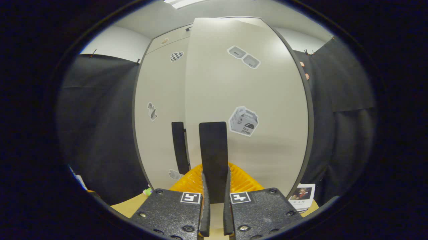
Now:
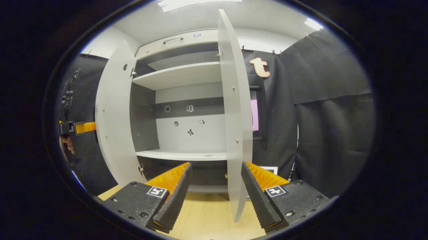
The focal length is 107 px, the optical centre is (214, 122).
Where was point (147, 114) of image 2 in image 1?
hidden
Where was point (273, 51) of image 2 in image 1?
[305, 51]
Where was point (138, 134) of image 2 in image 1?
hidden
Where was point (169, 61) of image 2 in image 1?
hidden
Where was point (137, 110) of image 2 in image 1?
hidden
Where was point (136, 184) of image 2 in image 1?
on the gripper
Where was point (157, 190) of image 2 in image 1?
on the gripper
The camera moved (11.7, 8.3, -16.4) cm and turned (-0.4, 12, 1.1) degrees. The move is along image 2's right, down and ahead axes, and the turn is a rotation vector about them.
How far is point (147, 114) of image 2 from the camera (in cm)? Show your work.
Match in image 1: hidden, so can't triangulate
Depth by eye: about 60.0 cm
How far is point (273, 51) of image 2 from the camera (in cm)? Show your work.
Match in image 1: (305, 51)
Lens distortion: too large to triangulate
Depth by eye: about 90.2 cm
